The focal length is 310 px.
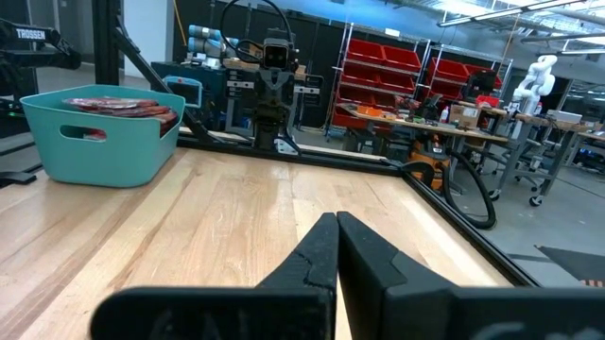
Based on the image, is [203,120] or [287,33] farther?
[203,120]

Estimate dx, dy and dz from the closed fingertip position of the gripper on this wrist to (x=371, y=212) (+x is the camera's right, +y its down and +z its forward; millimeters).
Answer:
(111, 57, 450)

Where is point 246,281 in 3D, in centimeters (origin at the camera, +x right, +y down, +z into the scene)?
(-6.3, 12.0, 33.2)

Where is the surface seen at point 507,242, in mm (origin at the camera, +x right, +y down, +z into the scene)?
(1599, 556, 2395)

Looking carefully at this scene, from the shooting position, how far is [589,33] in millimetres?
4514

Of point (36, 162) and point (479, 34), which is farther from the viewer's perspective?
point (479, 34)

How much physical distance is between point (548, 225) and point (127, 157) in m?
3.615

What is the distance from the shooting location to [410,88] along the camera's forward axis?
395.2 cm

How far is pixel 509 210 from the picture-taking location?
3.115m

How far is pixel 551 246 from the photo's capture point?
8.146 ft

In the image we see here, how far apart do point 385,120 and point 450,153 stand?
79.9 cm

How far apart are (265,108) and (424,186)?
0.410 meters

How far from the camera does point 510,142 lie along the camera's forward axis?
3.252 m

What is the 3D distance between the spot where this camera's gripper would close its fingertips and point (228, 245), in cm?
30.9

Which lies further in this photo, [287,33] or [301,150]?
[301,150]

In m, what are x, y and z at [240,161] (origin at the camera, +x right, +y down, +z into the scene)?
(-0.144, -0.024, 0.690)

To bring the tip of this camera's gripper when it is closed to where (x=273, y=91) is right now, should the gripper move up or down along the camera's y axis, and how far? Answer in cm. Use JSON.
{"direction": "up", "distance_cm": 16.3}

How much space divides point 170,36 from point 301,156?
14.167 feet

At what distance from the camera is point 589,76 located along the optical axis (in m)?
4.699

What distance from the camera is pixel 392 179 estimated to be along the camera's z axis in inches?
29.94

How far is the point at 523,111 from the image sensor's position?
119.16 inches

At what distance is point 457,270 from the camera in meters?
0.427

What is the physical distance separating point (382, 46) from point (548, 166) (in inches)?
96.35

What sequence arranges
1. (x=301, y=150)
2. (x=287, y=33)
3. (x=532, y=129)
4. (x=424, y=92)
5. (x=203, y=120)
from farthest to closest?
(x=424, y=92)
(x=532, y=129)
(x=203, y=120)
(x=301, y=150)
(x=287, y=33)

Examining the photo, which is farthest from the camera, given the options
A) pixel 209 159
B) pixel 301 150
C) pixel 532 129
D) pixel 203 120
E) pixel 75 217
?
pixel 532 129

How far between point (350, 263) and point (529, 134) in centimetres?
387.6

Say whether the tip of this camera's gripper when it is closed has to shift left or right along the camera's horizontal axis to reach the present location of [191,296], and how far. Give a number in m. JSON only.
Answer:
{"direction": "left", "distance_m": 0.023}
